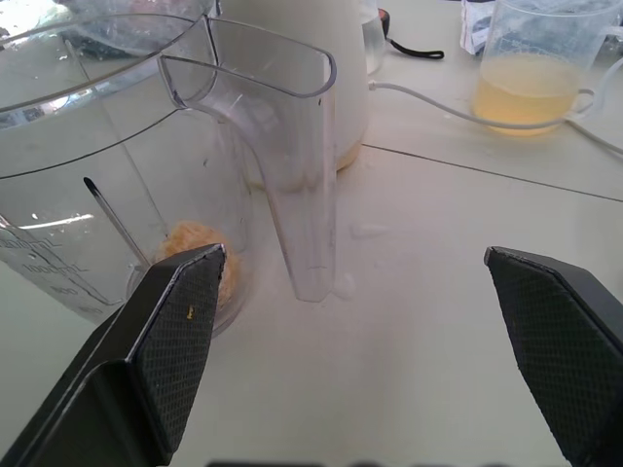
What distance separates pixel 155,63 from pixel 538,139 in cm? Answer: 33.7
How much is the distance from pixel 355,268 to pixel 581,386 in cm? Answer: 20.1
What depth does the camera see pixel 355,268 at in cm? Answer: 26.5
